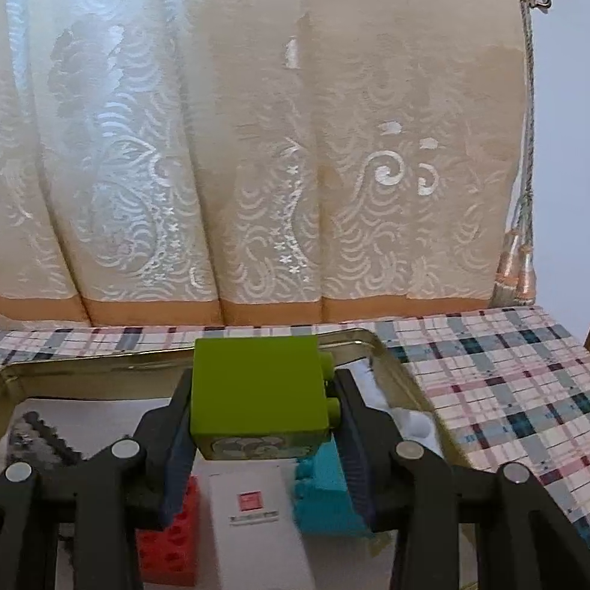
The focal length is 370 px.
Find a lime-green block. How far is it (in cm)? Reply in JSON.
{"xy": [256, 389], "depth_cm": 10.0}
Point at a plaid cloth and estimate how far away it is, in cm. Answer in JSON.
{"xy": [530, 399], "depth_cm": 24.2}
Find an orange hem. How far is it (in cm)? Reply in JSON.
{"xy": [154, 313], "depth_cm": 35.7}
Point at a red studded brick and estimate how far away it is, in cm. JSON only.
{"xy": [170, 545], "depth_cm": 14.2}
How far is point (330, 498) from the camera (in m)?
0.142
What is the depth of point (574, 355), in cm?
28.0
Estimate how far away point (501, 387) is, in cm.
26.1
